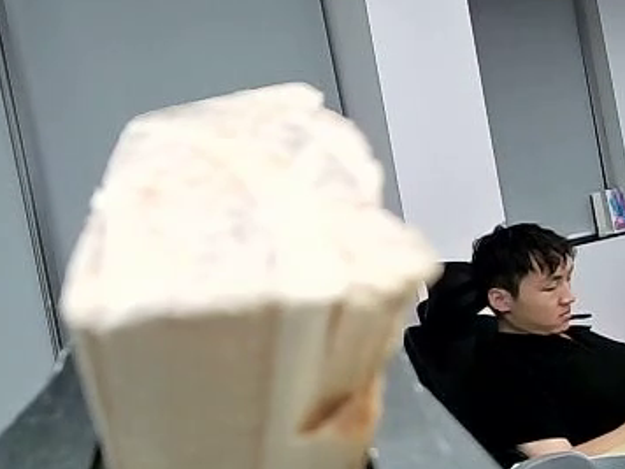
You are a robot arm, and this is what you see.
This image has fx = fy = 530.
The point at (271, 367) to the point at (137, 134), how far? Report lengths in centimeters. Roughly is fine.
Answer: 4cm
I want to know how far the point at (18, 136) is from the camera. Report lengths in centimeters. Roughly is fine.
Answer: 140cm
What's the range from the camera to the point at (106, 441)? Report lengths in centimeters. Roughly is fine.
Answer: 6cm
